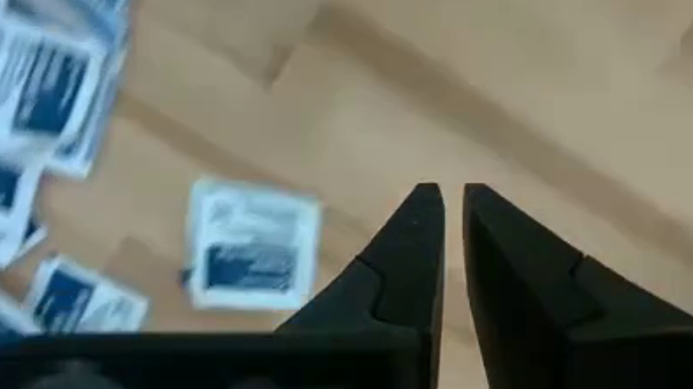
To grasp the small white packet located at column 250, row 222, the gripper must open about 5.3 centimetres.
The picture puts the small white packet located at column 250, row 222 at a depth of 24.3 centimetres.
